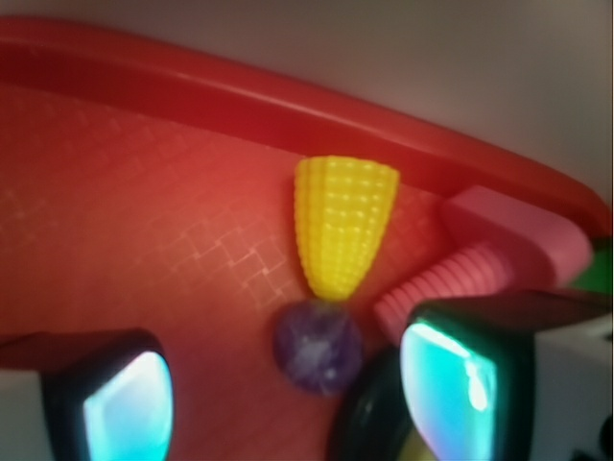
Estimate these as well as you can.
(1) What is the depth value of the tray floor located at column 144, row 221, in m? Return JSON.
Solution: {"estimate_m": 0.102}
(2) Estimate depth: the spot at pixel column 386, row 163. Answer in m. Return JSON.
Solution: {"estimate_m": 0.115}
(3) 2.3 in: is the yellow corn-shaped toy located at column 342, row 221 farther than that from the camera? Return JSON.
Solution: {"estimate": true}
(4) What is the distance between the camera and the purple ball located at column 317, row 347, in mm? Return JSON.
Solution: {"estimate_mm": 84}
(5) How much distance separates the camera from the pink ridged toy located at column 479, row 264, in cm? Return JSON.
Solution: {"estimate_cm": 9.6}
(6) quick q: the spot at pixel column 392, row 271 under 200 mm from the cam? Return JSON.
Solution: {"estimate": true}
